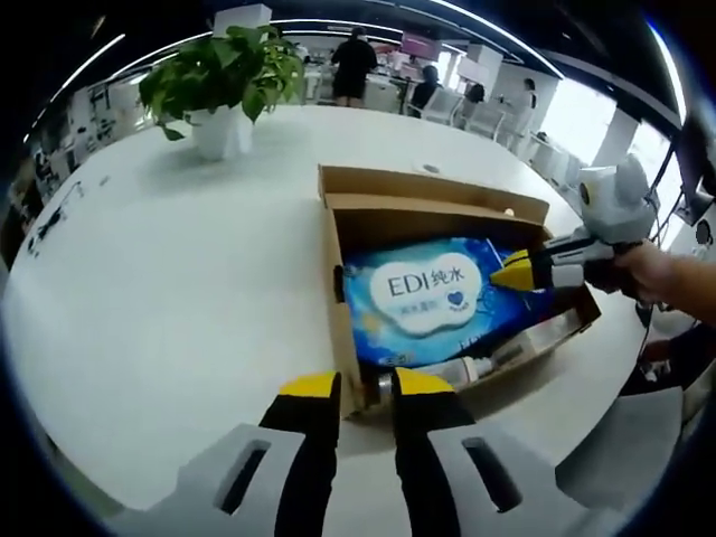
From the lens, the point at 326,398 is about 3.1in away.
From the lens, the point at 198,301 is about 8.0in away.
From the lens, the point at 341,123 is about 25.7in away.
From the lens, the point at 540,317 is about 8.1in away.
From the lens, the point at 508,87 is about 85.9in away.
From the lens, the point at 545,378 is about 8.1in away.
